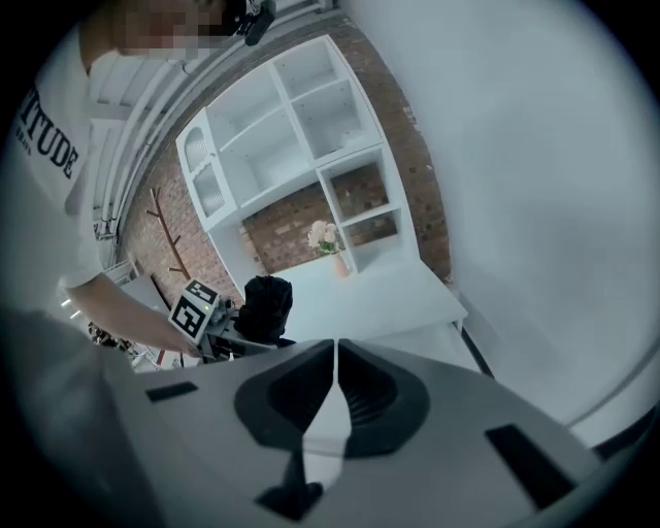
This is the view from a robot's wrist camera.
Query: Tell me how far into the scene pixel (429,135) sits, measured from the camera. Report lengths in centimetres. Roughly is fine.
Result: It's about 62cm away.
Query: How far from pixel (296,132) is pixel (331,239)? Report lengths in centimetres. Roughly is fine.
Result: Roughly 47cm.
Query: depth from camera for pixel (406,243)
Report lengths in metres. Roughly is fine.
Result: Depth: 0.70m.
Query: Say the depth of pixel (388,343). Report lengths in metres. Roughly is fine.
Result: About 0.38m.
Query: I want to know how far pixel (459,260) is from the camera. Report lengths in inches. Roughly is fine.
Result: Depth: 32in.
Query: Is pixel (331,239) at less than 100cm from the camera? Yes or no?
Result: Yes
